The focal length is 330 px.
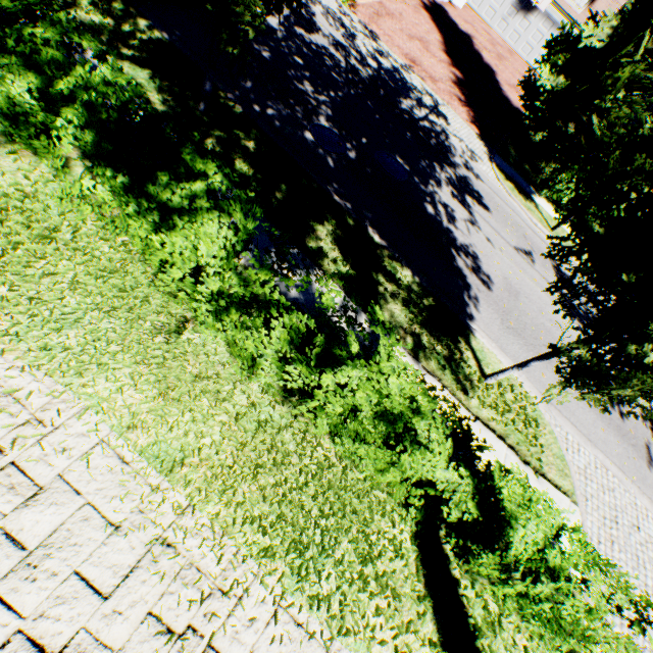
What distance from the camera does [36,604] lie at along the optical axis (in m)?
2.69

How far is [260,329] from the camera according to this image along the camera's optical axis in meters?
3.78

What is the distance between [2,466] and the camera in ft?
9.77

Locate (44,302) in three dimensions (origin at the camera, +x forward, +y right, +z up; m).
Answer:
(3.71, -3.21, 0.27)

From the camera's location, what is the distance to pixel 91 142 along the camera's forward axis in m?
3.63

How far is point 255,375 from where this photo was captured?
451 cm

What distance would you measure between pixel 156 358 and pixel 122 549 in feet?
6.46

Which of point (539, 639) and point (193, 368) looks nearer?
point (193, 368)

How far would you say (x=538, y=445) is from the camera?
21.5 ft

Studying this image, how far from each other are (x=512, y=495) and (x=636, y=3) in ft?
63.1

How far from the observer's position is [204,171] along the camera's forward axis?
405cm

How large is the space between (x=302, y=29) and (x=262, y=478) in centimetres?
1443

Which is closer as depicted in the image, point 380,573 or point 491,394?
point 380,573

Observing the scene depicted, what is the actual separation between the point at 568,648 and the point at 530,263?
9.98m

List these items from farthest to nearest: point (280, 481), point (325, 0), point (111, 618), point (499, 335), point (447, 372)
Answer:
1. point (325, 0)
2. point (499, 335)
3. point (447, 372)
4. point (280, 481)
5. point (111, 618)

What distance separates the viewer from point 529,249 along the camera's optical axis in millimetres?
11703

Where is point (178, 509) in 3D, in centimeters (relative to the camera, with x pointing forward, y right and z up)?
(335, -152, -188)

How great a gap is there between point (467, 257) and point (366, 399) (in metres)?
7.19

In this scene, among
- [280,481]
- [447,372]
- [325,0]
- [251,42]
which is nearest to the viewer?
[280,481]

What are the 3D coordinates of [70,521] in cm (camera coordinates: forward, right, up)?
(302, -236, -180)

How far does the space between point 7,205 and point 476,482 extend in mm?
6701

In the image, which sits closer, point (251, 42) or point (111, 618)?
point (111, 618)

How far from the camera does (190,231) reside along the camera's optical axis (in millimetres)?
3592
